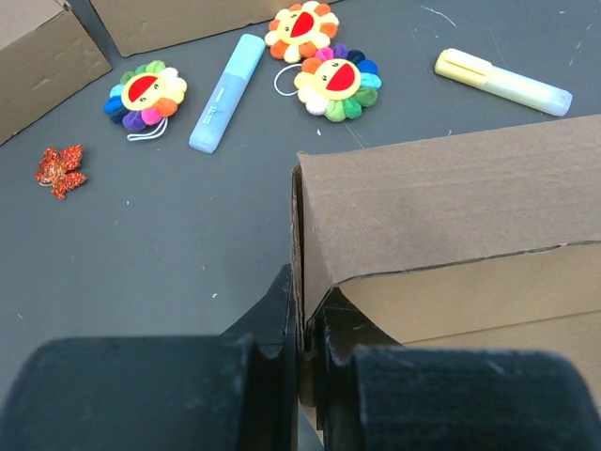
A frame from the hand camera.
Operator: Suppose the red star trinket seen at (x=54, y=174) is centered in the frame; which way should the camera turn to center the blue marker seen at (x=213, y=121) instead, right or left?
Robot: Right.
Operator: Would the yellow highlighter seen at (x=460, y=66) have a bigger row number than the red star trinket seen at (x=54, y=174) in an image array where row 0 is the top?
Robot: No.
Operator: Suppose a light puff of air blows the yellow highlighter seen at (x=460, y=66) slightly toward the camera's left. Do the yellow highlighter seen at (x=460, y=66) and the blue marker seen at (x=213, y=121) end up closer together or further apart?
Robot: Closer together.
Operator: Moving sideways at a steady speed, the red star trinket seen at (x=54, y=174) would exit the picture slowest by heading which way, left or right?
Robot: Right.
